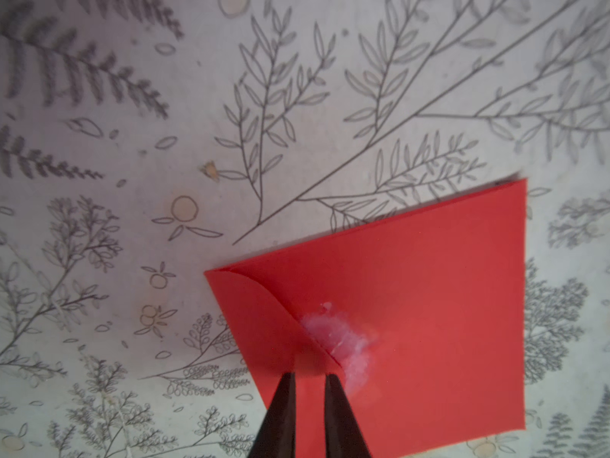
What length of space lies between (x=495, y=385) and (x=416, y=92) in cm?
11.2

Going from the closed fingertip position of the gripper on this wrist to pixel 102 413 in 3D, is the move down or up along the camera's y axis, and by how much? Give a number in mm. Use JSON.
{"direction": "down", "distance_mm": 18}

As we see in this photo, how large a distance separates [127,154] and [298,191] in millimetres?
50

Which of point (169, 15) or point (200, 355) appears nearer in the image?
point (169, 15)

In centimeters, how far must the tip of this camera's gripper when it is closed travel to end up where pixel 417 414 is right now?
5.0

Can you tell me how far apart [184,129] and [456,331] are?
0.368ft

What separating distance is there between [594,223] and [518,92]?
0.05 m

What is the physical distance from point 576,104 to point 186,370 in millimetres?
153

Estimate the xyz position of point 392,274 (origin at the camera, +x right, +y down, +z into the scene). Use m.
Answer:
(0.031, 0.015, 0.087)

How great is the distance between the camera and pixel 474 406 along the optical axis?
0.10 m

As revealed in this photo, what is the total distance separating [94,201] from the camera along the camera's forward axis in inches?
3.21

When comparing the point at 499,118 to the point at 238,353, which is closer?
the point at 499,118

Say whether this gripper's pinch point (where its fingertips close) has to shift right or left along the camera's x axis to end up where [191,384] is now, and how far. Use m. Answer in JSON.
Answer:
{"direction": "left", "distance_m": 0.050}

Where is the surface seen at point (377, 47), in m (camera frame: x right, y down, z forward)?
(0.019, -0.044, 0.068)

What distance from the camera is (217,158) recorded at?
0.253ft

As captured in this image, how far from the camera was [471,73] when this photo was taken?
2.72 inches

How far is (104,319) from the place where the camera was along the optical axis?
0.09 metres

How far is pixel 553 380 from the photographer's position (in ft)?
0.33

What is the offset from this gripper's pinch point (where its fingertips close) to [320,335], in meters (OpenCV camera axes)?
(0.001, -0.016, 0.001)

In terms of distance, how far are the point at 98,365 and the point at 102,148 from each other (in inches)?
3.06

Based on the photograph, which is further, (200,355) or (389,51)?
(200,355)

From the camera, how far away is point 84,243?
3.37 inches

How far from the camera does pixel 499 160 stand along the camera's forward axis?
2.97 inches

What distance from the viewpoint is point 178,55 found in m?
0.07

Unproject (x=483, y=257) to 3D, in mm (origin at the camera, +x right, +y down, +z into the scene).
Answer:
(62, 9, 85)
